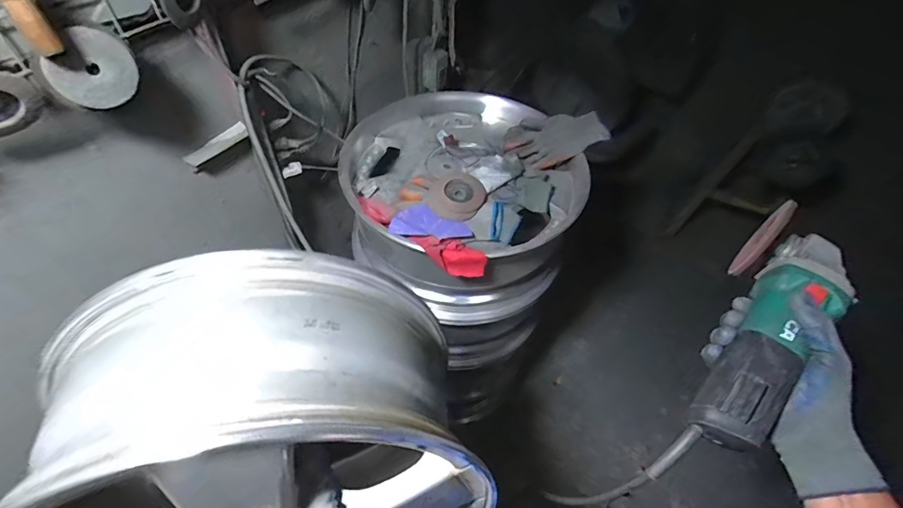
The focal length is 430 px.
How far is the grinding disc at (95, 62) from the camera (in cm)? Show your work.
Opposite edges: (38, 66), (138, 66)
Real size ~ 12.2 cm
Size in the image = 138 - 38 = 100 px
Distance = focal length * real size / size in the image = 430 * 12.2 / 100 = 52.5 cm
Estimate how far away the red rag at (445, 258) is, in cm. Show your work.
Opposite edges: (410, 237), (483, 275)
Real size ~ 14.7 cm
Size in the image = sqrt((483 - 410)**2 + (275 - 237)**2) = 82 px
Distance = focal length * real size / size in the image = 430 * 14.7 / 82 = 77.1 cm
